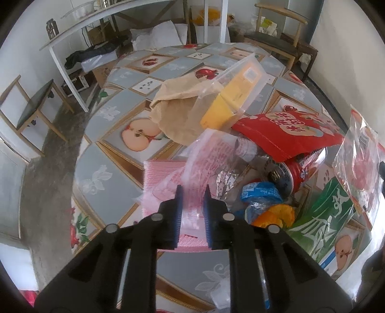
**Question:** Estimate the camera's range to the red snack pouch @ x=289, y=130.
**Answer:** 16.1 centimeters

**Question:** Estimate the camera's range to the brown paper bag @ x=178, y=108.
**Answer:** 22.4 centimeters

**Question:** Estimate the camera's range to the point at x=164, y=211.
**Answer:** 8.7 centimeters

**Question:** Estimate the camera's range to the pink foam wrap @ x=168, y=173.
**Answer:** 16.5 centimeters

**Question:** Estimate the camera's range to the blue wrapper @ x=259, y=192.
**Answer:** 14.8 centimeters

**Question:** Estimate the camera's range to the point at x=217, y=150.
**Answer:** 14.4 centimeters

